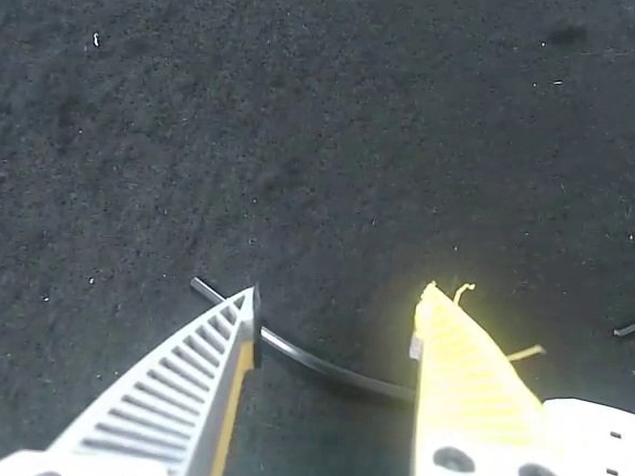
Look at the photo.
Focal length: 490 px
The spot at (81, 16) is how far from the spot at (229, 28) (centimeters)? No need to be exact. 7
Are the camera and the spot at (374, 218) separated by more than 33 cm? no
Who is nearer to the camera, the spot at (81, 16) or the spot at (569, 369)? spot at (569, 369)
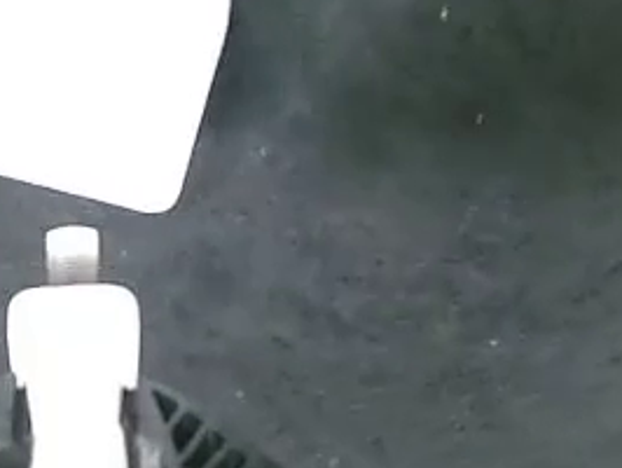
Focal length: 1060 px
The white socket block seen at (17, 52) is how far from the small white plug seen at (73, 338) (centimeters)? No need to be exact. 4
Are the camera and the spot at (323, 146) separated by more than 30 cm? no
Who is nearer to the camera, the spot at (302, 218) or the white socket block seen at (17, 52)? white socket block seen at (17, 52)
